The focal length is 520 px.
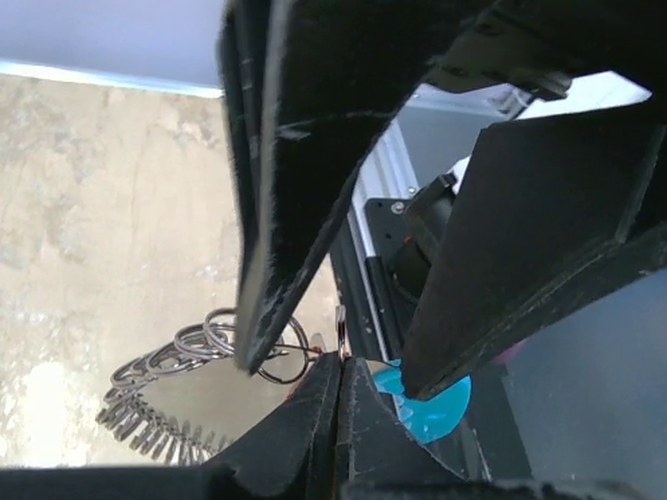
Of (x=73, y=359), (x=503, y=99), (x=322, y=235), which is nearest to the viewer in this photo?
(x=322, y=235)

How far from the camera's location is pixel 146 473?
34 mm

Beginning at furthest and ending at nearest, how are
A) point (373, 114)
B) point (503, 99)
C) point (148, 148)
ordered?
point (503, 99) > point (148, 148) > point (373, 114)

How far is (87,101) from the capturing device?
53.7 cm

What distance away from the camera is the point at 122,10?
0.547 meters

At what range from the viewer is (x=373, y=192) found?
1.957 feet

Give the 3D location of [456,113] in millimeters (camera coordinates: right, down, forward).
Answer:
(172, -189, 724)

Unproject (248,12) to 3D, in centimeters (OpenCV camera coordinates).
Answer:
(-1.5, -4.3, 9.9)

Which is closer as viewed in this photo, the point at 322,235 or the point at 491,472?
the point at 322,235

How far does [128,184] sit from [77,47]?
7.11 inches

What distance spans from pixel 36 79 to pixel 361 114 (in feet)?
1.845

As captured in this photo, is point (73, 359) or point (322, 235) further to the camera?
point (73, 359)

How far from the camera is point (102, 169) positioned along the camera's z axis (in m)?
0.502

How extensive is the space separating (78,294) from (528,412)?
0.427 metres

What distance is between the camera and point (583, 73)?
9.6cm

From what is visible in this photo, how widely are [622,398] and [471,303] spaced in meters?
0.547

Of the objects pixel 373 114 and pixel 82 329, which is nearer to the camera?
pixel 373 114

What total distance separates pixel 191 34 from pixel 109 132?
14.5cm

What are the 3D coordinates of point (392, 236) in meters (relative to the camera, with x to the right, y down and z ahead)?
(0.064, -0.014, 0.560)

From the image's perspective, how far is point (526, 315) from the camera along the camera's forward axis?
106 mm

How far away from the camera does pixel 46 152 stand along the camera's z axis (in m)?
0.492

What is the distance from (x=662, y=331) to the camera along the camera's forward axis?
63.3cm

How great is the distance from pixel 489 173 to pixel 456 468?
398mm
